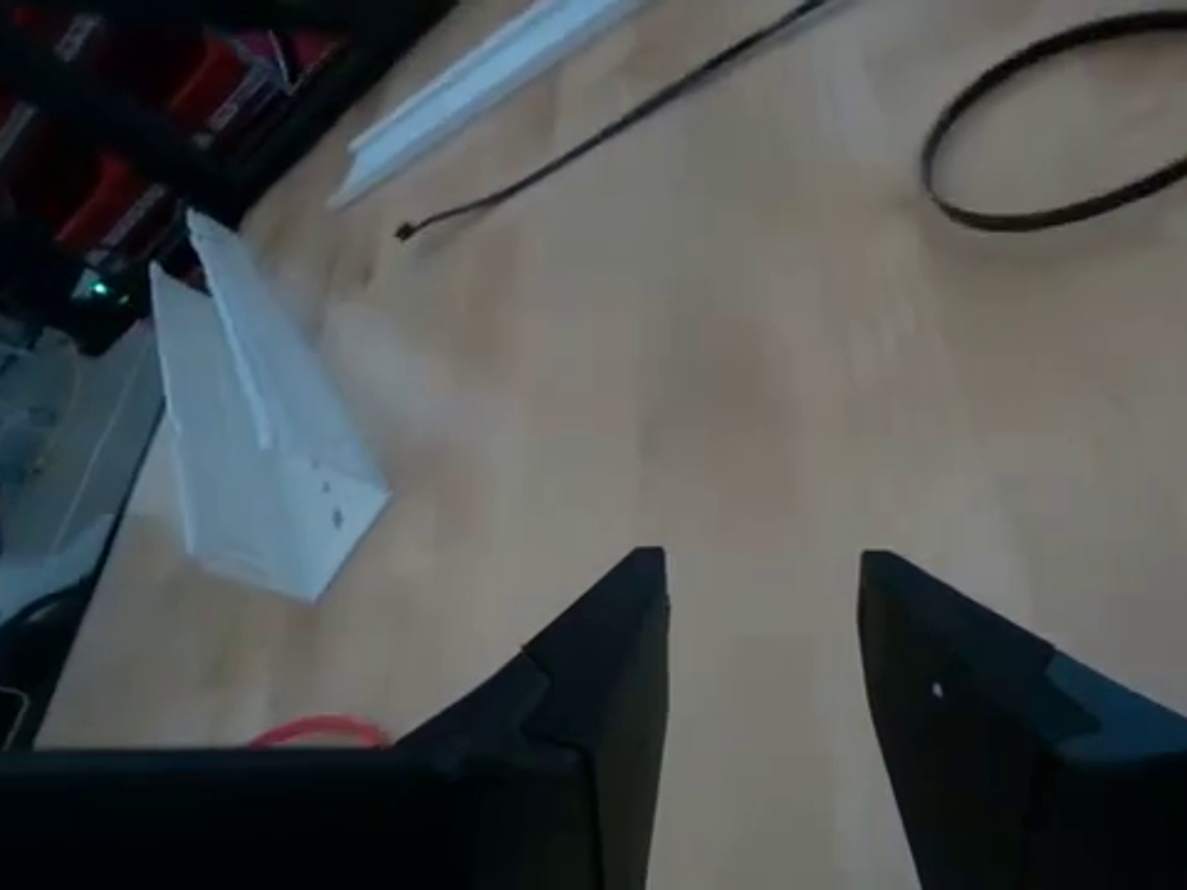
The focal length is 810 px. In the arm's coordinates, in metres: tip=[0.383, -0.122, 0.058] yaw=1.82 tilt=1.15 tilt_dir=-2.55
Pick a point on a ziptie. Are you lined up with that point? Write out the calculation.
Ziptie: at (1143, 112)
Going straight down, the gripper lands at: (926, 712)
Error right in the image ≈ 0.078 m
Error up in the image ≈ 0.110 m
Image right, in the arm's axes = (cos(yaw), sin(yaw)) = (cos(1.82), sin(1.82)) = (-0.247, 0.969)
Image up, in the arm's axes = (-sin(yaw), cos(yaw)) = (-0.969, -0.247)
Move = error right * image right + error up * image up = 0.078 * (-0.247, 0.969) + 0.110 * (-0.969, -0.247) = (-0.126, 0.048) m
New position = tip + move = (0.383, -0.122) + (-0.126, 0.048) = (0.257, -0.074) m
Distance to move = sqrt((-0.126)^2 + 0.048^2) = 0.135 m
Lined up (within 0.02 m)? 0.135 >= 0.02, so no
